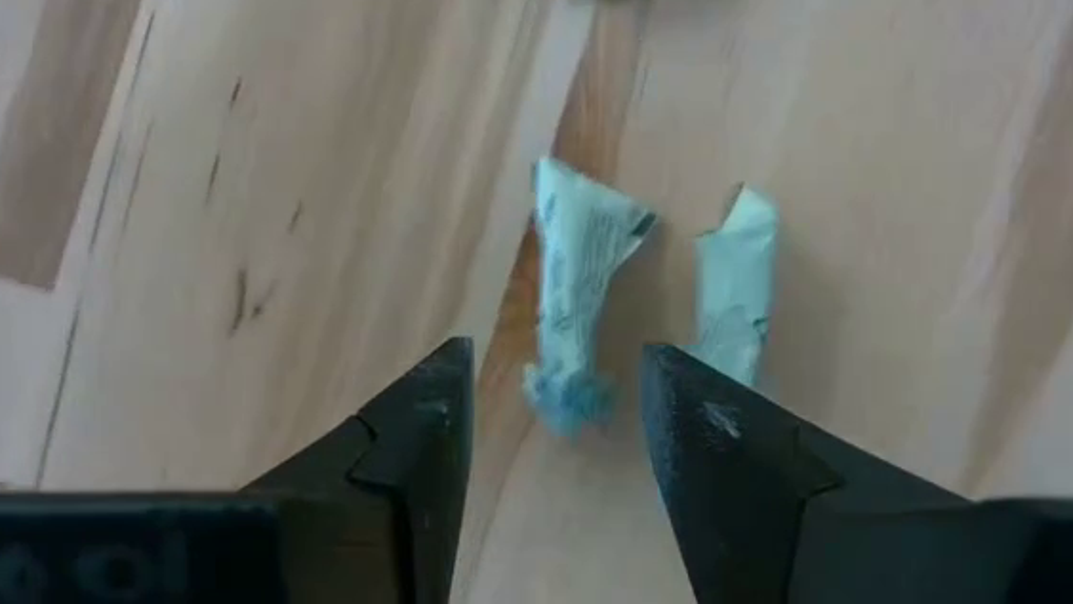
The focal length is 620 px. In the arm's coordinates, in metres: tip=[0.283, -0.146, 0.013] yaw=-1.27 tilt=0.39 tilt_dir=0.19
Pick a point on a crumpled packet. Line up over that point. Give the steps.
Crumpled packet: pixel (574, 290)
Where the gripper would land: (562, 369)
Offset right in the picture ≈ 0.003 m
Offset up in the picture ≈ 0.015 m
Picture right, in the arm's axes = (cos(yaw), sin(yaw)) = (cos(-1.27), sin(-1.27)) = (0.296, -0.955)
Picture up, in the arm's axes = (-sin(yaw), cos(yaw)) = (0.955, 0.296)
Move = offset right × picture right + offset up × picture up = 0.003 × (0.296, -0.955) + 0.015 × (0.955, 0.296) = (0.015, 0.002) m
New position = tip + move = (0.283, -0.146) + (0.015, 0.002) = (0.298, -0.144) m
Distance to move = √(0.015² + 0.002²) = 0.015 m
Lined up before moving (within 0.02 m)? 0.015 < 0.02, so yes
